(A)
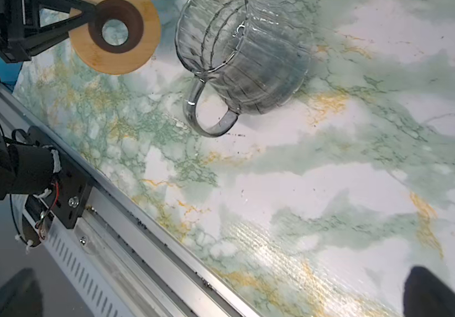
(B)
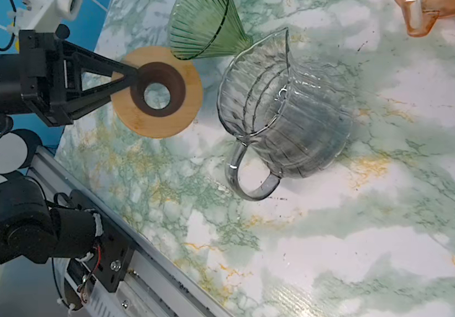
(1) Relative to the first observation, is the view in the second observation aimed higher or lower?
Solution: Higher
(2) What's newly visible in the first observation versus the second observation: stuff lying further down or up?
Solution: Down
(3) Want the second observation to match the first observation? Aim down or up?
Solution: Down
